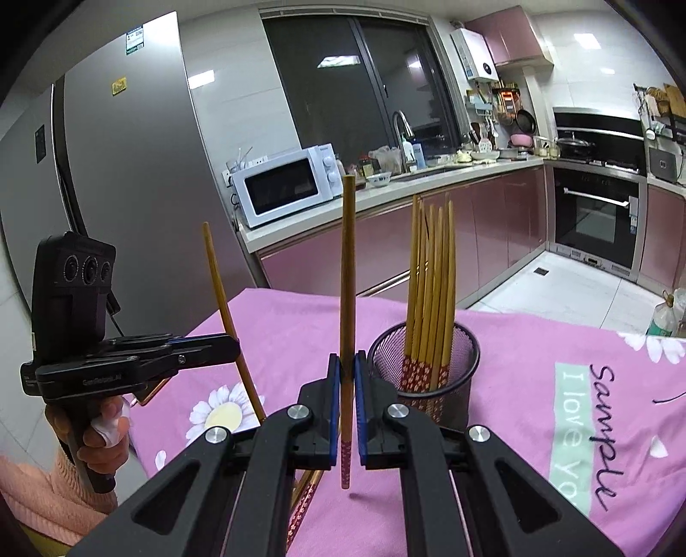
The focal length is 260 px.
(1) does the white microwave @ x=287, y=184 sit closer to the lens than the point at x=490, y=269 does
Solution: yes
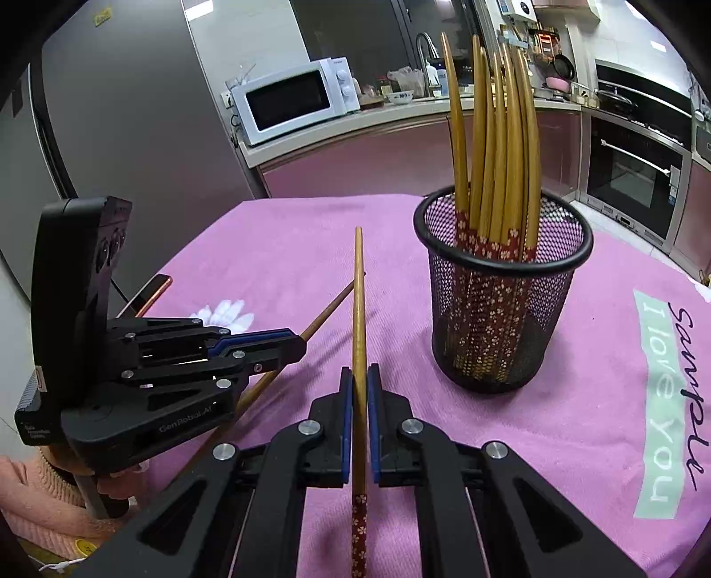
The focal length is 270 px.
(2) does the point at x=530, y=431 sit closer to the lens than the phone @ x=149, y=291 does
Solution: yes
